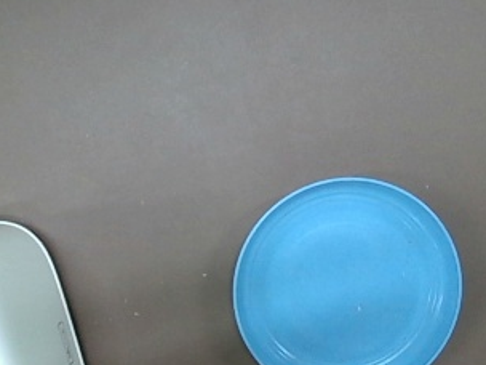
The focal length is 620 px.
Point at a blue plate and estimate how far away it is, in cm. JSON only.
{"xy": [347, 288], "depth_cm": 55.6}
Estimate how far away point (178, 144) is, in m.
0.546
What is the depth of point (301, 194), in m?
0.532
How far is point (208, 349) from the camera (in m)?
0.575
